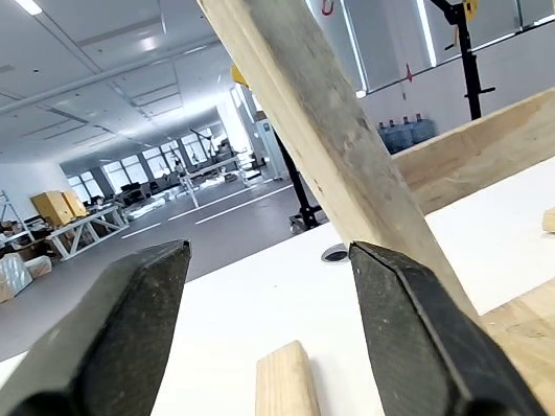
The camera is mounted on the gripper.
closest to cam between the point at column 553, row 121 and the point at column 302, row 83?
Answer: The point at column 302, row 83
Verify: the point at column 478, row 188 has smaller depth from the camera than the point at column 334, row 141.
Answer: No
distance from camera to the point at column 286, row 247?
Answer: 0.486m
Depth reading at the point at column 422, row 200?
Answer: 0.125m
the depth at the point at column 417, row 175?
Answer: 0.124m
